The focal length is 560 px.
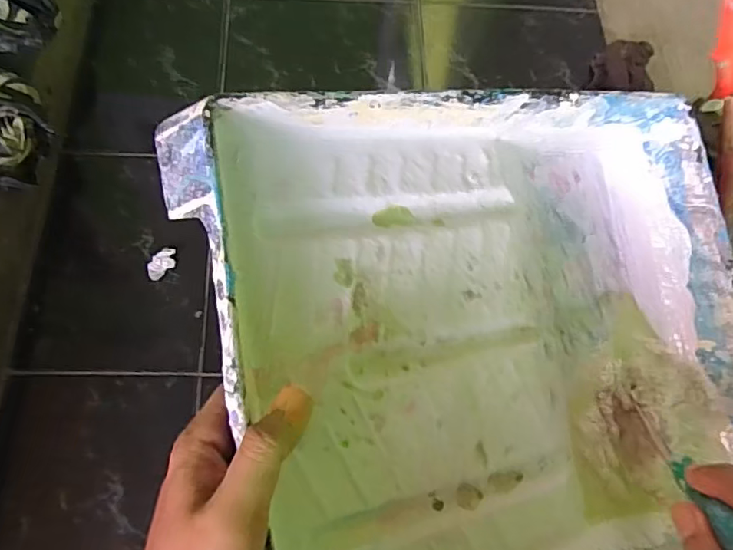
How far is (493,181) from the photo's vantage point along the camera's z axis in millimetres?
373

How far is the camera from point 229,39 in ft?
2.702

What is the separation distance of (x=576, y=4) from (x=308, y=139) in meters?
0.792

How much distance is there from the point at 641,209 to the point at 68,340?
615 mm

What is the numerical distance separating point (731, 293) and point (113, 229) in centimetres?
63.9

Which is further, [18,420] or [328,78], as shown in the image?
[328,78]

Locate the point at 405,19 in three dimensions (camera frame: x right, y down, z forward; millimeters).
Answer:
(58, -396, 875)

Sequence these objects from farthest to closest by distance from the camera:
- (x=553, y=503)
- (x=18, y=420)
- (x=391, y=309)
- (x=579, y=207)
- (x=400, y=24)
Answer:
1. (x=400, y=24)
2. (x=18, y=420)
3. (x=579, y=207)
4. (x=553, y=503)
5. (x=391, y=309)

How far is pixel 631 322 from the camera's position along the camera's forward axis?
43.9 cm

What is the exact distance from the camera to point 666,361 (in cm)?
42.9

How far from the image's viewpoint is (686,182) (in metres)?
0.414

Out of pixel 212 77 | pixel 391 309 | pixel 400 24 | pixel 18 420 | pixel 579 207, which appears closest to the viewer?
pixel 391 309

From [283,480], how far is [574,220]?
0.287 metres

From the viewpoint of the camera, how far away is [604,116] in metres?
0.395

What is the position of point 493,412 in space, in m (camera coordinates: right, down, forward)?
(0.076, 0.083, 0.347)

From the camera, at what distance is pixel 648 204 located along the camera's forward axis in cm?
43.3

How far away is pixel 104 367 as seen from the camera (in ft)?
2.156

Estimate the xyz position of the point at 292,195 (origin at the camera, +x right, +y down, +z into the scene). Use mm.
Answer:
(-41, -44, 306)

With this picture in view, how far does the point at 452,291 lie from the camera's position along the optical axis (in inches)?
13.77

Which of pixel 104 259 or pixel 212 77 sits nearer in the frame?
pixel 104 259

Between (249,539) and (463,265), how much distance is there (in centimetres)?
20.2

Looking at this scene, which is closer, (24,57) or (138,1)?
(24,57)

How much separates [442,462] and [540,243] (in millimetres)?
174
